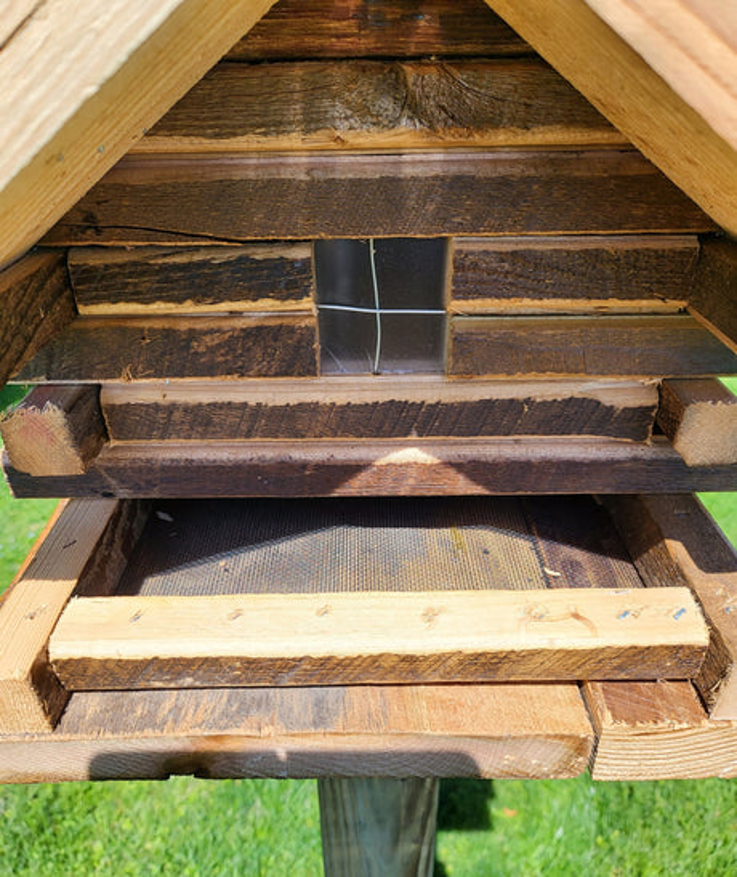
the wooden post at [378, 826] distance from viewpoint:
0.786 meters
the light tan wood plank at [375, 640] distance from viewpoint:
0.578 meters
the spot at [516, 602] distance from viewpoint:
0.594 meters
the spot at [385, 456] distance from viewpoint:
0.636 meters
the spot at [226, 133] distance from viewpoint:
0.543 meters
the spot at [635, 331] distance from viewpoint:
0.611 meters
